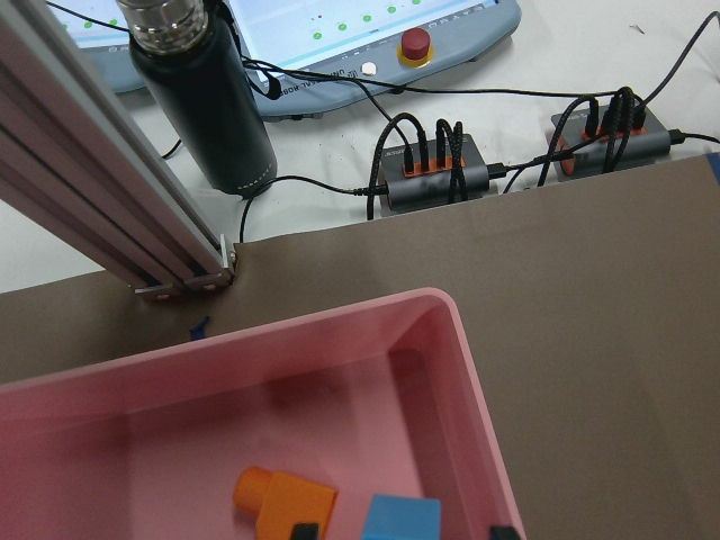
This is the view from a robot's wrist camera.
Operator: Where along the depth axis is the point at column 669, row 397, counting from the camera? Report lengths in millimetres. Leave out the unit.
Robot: 339
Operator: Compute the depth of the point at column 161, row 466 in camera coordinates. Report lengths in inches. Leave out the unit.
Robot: 13.3
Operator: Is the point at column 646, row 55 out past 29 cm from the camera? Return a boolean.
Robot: True
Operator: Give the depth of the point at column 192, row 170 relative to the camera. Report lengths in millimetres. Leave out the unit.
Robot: 539
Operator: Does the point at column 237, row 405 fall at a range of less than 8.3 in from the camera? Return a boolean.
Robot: False
